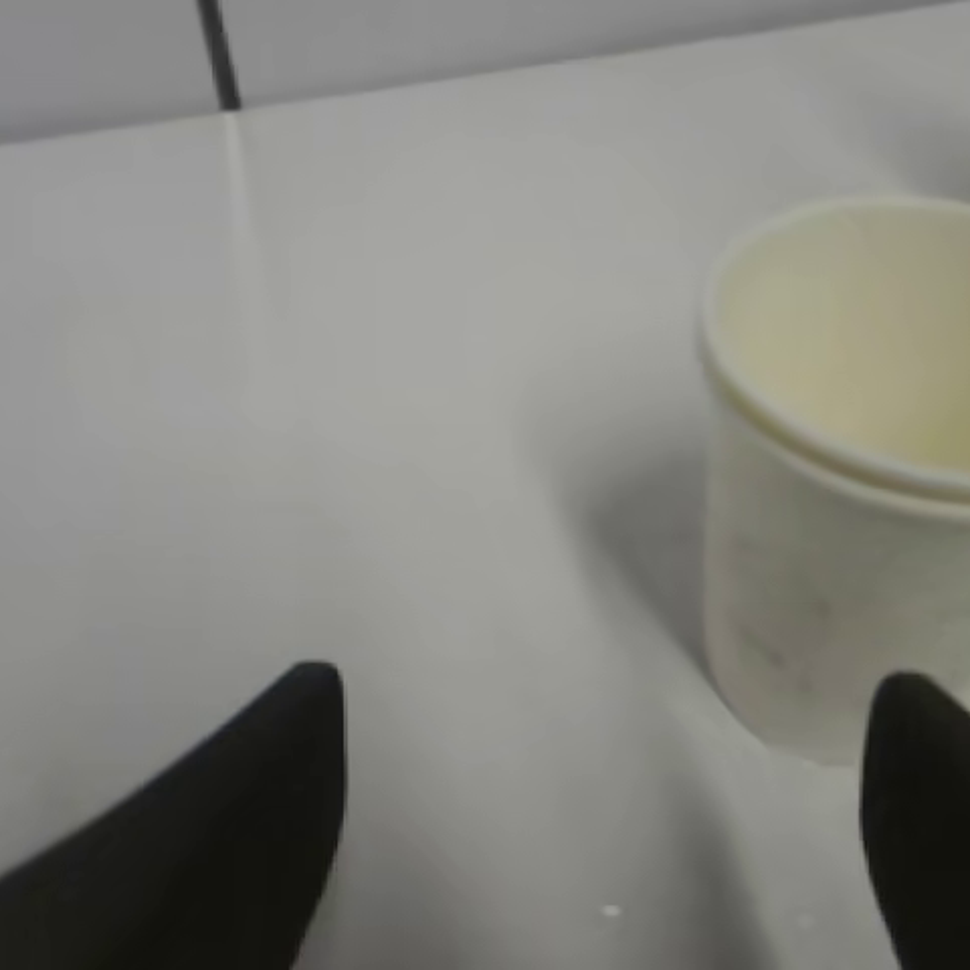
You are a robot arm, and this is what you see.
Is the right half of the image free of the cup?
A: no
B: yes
A
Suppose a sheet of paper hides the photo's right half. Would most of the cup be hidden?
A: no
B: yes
B
